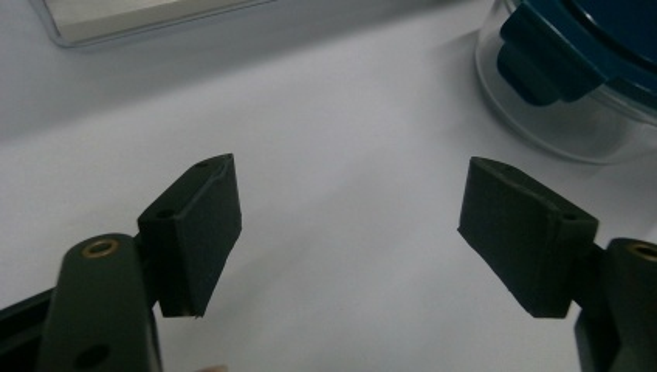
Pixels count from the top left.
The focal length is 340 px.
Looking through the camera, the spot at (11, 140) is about 5.8 inches away.
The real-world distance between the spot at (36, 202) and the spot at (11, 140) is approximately 1.3 inches.
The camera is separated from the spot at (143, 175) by 6.0 inches.
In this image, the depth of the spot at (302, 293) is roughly 5.6 inches.
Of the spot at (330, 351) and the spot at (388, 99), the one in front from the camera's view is the spot at (330, 351).
